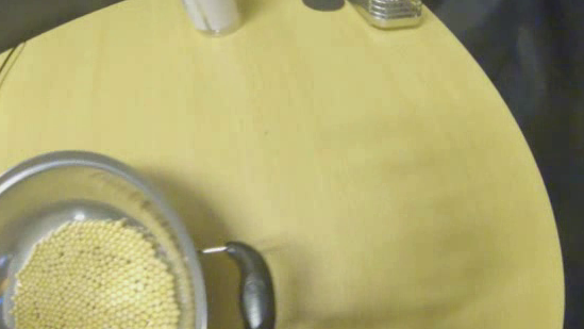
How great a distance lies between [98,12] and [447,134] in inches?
21.49

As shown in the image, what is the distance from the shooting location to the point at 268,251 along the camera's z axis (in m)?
0.267

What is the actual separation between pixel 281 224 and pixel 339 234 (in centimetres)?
5.0

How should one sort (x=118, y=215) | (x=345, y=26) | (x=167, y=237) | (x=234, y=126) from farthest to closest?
(x=345, y=26)
(x=234, y=126)
(x=118, y=215)
(x=167, y=237)

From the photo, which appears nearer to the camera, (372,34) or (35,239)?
(35,239)

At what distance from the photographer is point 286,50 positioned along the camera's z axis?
1.227 feet

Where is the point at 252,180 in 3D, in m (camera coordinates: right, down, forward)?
(-0.034, 0.016, 0.299)

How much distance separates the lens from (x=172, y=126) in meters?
0.332

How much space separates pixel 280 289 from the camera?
0.251 meters

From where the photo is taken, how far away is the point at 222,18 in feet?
1.198

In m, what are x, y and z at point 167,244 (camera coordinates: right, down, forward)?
(-0.089, 0.067, 0.232)

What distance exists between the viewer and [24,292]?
0.239 m

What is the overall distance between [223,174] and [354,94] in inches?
6.31

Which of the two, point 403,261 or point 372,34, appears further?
point 372,34

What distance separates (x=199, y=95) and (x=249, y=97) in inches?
2.17

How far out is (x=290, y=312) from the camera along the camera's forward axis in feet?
0.792

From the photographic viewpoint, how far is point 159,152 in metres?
0.317
